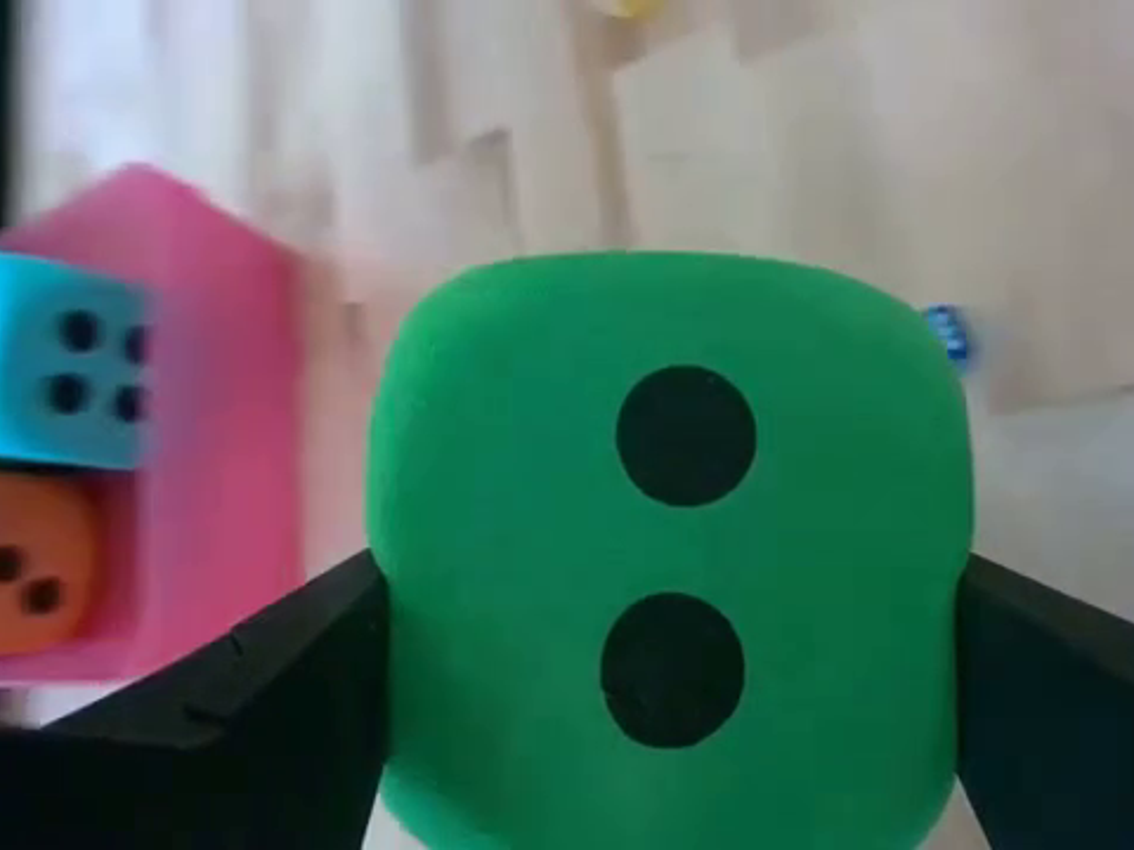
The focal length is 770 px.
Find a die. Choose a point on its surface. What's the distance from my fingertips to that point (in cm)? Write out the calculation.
Where the fingertips would meet: pixel (665, 566), depth ~ 11.0 cm
Die: pixel (672, 548), depth ~ 9.0 cm
Forward = object depth - fingertip depth = 9.0 - 11.0 = -2.0 cm
Right of the fingertips ~ -0.1 cm
Down from the fingertips ~ -0.6 cm
Straight-line distance = sqrt(forward**2 + right**2 + down**2) = sqrt((-2.0)**2 + (-0.1)**2 + (-0.6)**2) = 2.1 cm
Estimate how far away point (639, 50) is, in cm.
25.7
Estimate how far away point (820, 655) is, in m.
0.088
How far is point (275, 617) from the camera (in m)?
0.078
